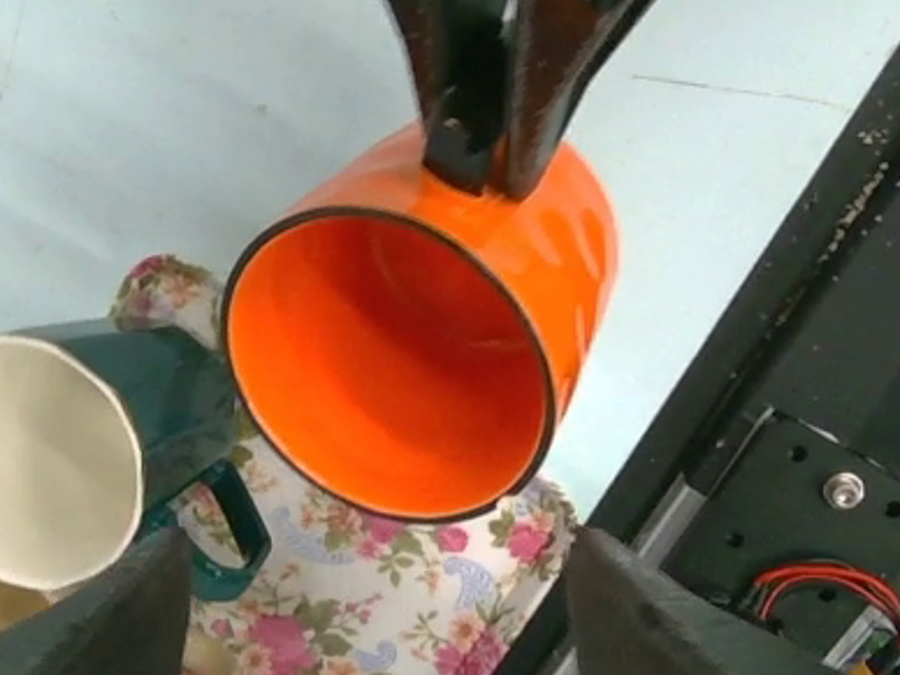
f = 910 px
The orange mug @ <411, 318> has a depth from the camera of 281 millimetres.
Width-wise, the orange mug @ <411, 318> comes in at 81 millimetres.
Going straight from the dark green mug @ <61, 434> to the orange mug @ <411, 318> covers 123 millimetres.
Looking through the camera, the dark green mug @ <61, 434> is about 302 millimetres away.
